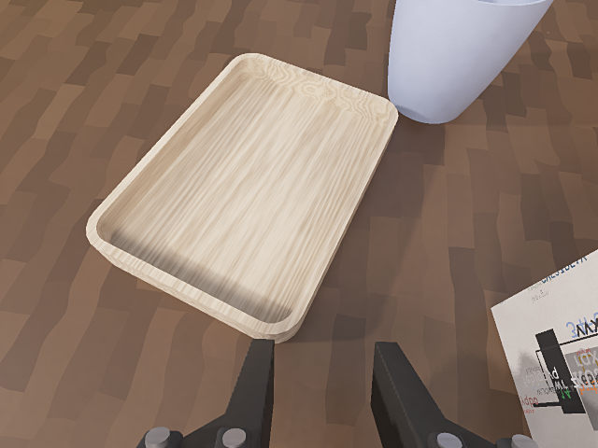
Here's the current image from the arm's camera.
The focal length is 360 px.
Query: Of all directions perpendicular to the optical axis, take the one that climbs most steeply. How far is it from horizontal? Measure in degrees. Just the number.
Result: 29
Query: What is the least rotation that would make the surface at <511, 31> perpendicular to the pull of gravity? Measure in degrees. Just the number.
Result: 87
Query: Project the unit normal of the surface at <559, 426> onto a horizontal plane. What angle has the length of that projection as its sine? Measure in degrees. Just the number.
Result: 90
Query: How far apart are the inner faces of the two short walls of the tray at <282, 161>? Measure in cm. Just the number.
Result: 14
